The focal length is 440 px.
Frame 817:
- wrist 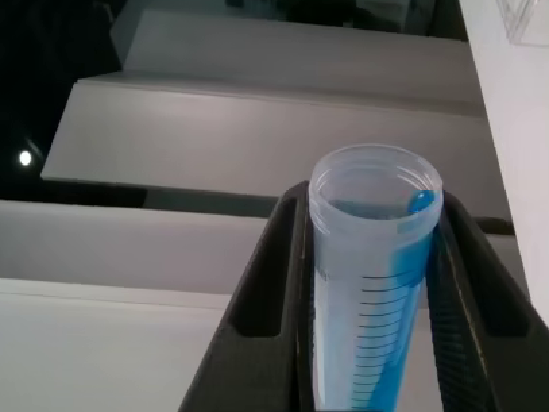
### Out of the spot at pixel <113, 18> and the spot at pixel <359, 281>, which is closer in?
The spot at pixel <359, 281>.

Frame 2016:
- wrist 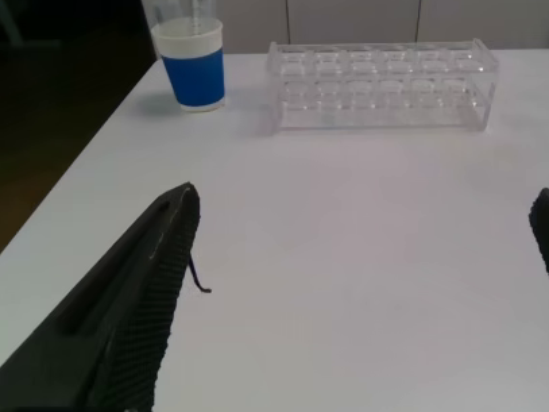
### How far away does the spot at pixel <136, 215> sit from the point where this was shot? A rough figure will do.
Roughly 0.4 m.

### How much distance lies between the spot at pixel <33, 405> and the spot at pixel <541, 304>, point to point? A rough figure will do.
Roughly 0.3 m.

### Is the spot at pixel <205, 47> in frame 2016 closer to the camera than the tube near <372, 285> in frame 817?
No.

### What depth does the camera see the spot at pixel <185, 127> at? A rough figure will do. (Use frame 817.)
Roughly 1.6 m.

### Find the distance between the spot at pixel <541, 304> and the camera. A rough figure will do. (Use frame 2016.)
Roughly 0.3 m.

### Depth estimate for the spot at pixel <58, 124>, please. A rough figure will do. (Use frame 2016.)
Roughly 2.2 m.

